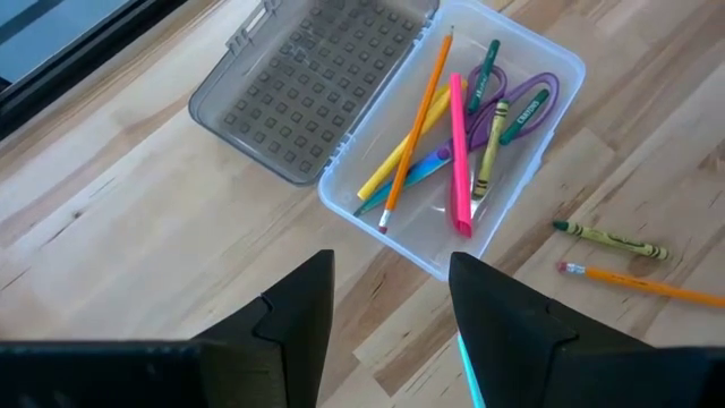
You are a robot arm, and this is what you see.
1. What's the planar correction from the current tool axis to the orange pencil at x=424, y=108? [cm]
right by 3.9 cm, up by 2.8 cm
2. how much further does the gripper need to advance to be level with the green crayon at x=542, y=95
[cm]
23.4 cm
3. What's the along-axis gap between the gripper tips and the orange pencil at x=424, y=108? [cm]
22.4 cm
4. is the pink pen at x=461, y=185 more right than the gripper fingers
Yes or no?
yes
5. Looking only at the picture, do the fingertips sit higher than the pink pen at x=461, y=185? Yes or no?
no
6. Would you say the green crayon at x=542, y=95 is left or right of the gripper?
right
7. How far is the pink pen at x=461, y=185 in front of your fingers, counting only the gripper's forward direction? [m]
0.190 m
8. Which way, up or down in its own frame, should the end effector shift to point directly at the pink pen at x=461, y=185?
down
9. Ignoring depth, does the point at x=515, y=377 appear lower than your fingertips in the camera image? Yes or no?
yes
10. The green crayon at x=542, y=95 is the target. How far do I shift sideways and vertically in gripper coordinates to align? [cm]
right by 14.2 cm, up by 3.8 cm
